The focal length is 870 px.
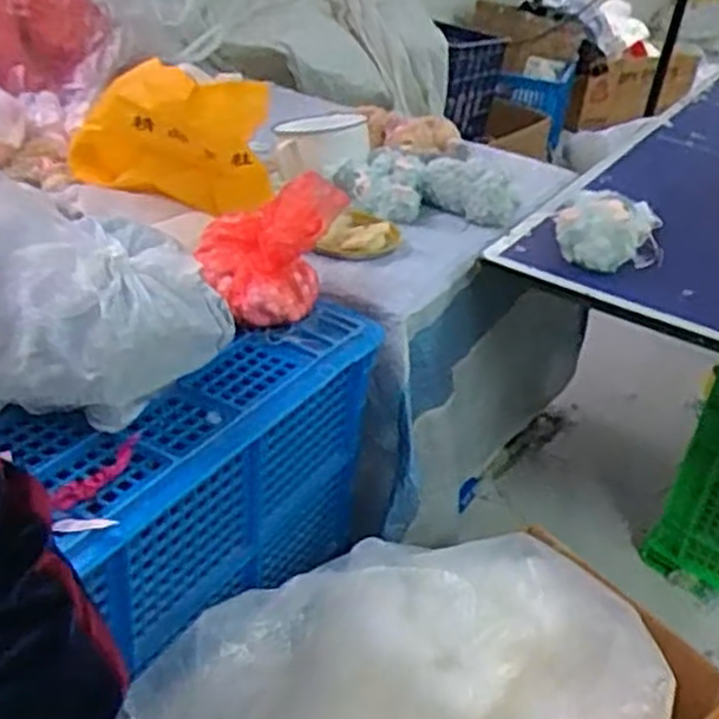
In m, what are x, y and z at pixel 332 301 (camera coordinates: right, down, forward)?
(-0.030, -0.065, 0.970)

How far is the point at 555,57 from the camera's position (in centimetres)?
274.8

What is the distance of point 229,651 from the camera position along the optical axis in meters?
0.667

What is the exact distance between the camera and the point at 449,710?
2.581 feet

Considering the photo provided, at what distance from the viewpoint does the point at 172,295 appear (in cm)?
75.2

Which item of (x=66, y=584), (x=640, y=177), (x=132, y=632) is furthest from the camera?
(x=640, y=177)

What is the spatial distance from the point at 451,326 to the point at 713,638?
64.8cm

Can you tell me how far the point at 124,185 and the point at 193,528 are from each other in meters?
0.492

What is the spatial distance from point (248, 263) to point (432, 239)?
1.146ft

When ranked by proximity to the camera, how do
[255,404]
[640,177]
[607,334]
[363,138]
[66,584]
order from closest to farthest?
[66,584], [255,404], [363,138], [640,177], [607,334]

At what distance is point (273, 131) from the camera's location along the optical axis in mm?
1228

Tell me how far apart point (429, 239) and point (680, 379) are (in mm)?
840

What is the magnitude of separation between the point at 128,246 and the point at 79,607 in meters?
0.375

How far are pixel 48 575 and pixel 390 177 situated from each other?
0.841 m

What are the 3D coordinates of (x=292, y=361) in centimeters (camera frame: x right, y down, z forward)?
(-6.7, 0.2, 87.1)

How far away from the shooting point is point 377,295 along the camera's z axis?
39.40 inches

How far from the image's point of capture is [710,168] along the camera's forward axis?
146.8 centimetres

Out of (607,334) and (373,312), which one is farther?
(607,334)

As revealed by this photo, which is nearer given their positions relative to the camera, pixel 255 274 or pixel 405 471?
pixel 255 274

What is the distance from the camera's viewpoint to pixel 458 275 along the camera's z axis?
1080 mm

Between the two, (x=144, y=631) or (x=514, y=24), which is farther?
(x=514, y=24)

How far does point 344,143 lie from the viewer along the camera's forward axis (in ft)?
3.904

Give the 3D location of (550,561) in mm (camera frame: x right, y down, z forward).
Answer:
(204, 216, 931)
